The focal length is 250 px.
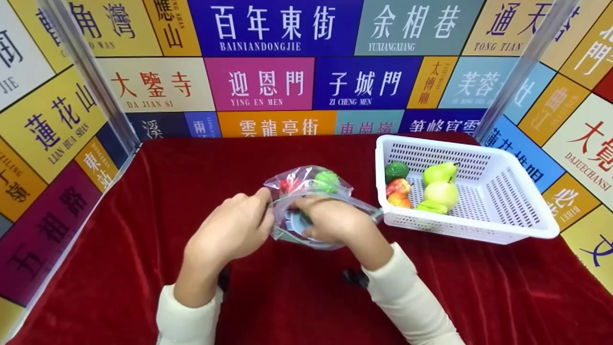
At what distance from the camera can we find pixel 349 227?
14.40 inches

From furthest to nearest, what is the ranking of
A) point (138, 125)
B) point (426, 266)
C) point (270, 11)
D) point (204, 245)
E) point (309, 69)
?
1. point (138, 125)
2. point (309, 69)
3. point (270, 11)
4. point (426, 266)
5. point (204, 245)

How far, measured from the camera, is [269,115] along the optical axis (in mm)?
812

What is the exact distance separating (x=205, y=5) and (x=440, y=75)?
2.175ft

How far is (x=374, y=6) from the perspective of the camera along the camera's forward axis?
0.605 meters

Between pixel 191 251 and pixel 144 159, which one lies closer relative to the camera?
pixel 191 251

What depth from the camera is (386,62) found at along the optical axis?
0.716 meters

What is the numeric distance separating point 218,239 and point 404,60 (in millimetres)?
698

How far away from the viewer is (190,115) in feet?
2.612

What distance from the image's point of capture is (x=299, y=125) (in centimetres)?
83.7

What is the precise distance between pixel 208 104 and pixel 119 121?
27.3 centimetres

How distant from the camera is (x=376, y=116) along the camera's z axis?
83.4 cm

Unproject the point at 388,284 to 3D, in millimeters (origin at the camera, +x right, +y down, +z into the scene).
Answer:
(129, 158, 369)

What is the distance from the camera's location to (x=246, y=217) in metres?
0.324

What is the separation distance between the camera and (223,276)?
0.387m

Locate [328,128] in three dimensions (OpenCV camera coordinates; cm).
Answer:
(9.5, -16.3, 84.7)

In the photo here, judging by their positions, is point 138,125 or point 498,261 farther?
point 138,125

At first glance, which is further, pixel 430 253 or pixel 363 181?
pixel 363 181

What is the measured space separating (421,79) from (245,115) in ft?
1.793

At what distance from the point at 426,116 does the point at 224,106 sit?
0.658 meters

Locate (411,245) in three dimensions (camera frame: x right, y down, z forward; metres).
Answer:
(0.248, 0.154, 0.567)

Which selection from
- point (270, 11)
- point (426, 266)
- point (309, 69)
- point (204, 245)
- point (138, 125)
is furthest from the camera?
point (138, 125)

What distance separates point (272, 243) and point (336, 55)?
523mm
